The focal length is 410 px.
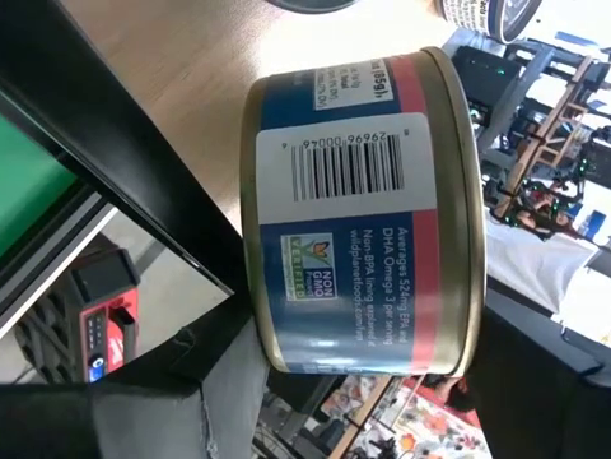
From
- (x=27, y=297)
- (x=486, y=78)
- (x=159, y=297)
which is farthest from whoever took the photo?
(x=486, y=78)

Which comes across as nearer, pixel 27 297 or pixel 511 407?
pixel 511 407

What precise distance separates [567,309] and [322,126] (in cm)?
417.4

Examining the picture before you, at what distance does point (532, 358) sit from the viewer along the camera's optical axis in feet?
0.224

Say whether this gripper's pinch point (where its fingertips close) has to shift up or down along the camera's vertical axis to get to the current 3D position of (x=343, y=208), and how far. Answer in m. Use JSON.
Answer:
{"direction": "up", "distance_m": 0.022}

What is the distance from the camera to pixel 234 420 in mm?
73

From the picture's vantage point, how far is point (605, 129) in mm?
3158

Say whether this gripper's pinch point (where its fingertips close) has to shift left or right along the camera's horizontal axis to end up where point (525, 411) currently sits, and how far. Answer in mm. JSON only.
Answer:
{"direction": "right", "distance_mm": 22}

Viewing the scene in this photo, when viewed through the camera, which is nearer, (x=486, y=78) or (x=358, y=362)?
(x=358, y=362)

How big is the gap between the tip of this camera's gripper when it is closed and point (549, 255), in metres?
3.921

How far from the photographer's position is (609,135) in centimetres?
316.5

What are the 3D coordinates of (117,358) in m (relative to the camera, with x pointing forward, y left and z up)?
(1.083, 0.477, -0.329)

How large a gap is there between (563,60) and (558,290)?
1909 mm

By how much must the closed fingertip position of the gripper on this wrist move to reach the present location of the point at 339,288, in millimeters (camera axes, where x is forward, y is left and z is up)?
(-27, 10, 6)

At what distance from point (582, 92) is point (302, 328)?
4.010m

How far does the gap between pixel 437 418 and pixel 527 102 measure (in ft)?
10.216

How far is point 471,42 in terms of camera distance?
3133 millimetres

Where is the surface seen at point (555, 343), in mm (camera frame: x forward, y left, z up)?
(68, -43, -19)

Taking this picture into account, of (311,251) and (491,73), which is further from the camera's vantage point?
(491,73)

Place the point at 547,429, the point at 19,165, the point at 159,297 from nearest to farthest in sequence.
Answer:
the point at 547,429 < the point at 19,165 < the point at 159,297

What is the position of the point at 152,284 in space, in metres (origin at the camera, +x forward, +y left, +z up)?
(1.646, 0.592, -0.214)

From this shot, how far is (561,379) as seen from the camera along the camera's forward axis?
61 millimetres

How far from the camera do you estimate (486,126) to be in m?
2.896

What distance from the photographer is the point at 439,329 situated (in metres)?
0.082

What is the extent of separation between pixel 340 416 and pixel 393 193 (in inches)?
118.07

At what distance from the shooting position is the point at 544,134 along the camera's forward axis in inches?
118.96

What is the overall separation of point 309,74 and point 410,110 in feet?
0.088
